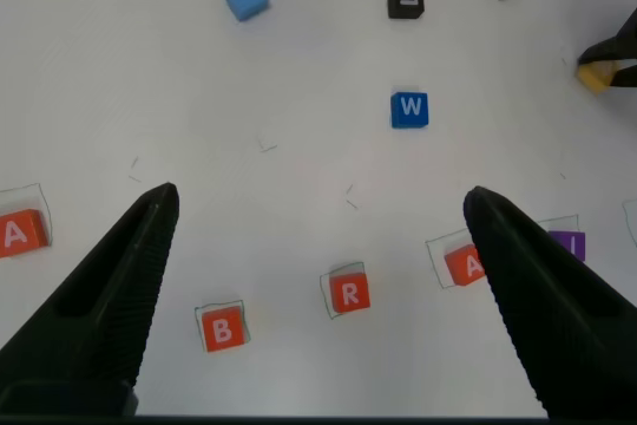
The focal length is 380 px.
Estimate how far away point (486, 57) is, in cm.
37.4
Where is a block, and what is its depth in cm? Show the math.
Position in the image: (17, 229)
Edges: (12, 214), (22, 252)
Apparent size = √((22 − 12)² + (252 − 214)²) = 39 px
True size ≈ 2.9 cm
Distance from the camera = focal length × true size ÷ apparent size = 380 × 2.9 ÷ 39 = 28.3 cm
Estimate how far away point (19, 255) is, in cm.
29.0
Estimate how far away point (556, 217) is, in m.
0.382
